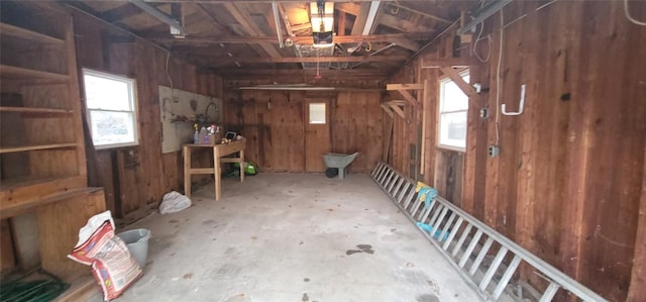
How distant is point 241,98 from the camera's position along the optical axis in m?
6.69

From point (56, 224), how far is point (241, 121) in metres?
4.87

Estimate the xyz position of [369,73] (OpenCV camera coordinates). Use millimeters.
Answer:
(1077, -1783, 5914)

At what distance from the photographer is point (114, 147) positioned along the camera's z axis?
323 centimetres

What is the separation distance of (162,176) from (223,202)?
1.04 metres

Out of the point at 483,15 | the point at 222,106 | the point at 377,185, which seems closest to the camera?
the point at 483,15

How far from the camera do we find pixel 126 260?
2.02 metres

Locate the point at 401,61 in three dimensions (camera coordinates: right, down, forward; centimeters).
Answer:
(145, -167, 479)

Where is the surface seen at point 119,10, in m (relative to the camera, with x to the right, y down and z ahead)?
(-2.25, -1.55, 2.85)

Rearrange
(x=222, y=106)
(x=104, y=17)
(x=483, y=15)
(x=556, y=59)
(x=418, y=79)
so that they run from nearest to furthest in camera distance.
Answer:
(x=556, y=59) < (x=483, y=15) < (x=104, y=17) < (x=418, y=79) < (x=222, y=106)

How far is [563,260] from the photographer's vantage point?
175 cm

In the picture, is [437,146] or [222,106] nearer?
[437,146]

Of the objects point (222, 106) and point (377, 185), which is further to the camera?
point (222, 106)

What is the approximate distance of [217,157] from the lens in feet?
13.9

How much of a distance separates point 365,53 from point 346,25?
38.1 inches

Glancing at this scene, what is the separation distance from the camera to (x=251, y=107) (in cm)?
673

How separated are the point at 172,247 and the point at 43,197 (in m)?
1.11

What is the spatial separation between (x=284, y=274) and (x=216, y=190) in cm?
262

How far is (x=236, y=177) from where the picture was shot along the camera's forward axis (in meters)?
6.13

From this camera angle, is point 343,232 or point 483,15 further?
point 343,232

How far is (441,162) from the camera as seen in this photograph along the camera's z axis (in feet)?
11.5

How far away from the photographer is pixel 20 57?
2092 mm

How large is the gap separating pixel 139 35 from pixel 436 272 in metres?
4.45
